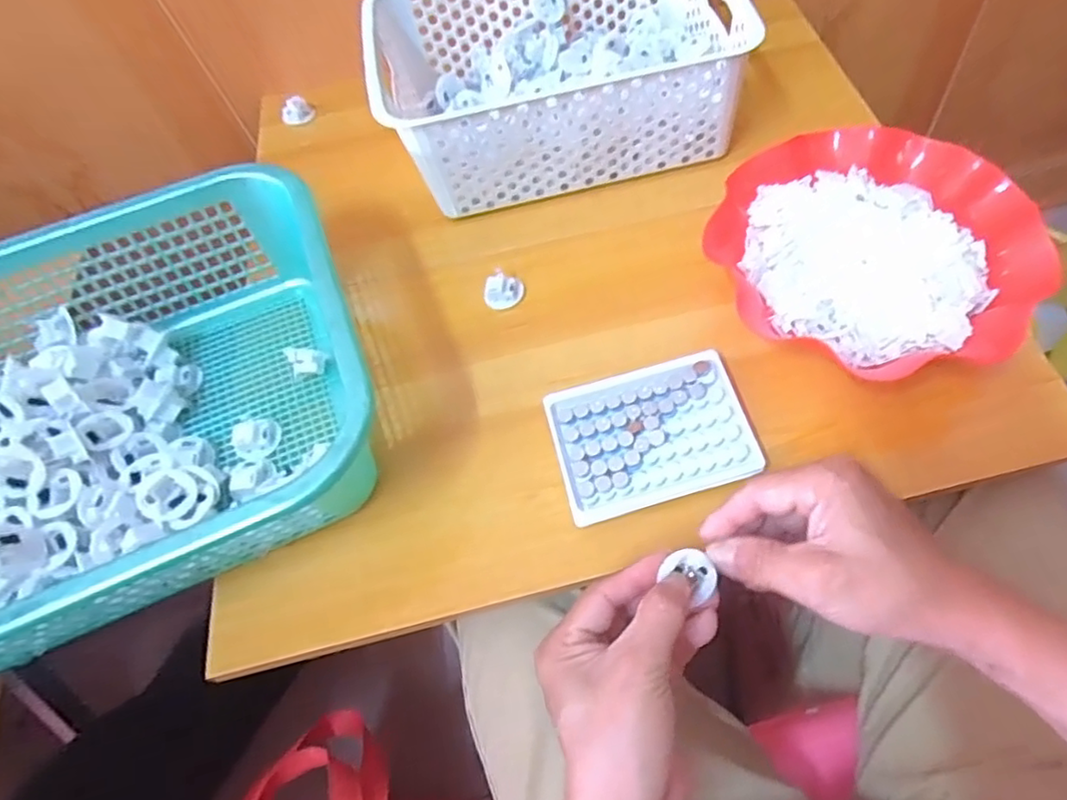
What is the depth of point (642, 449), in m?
0.429
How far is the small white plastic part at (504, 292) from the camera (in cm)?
51.8
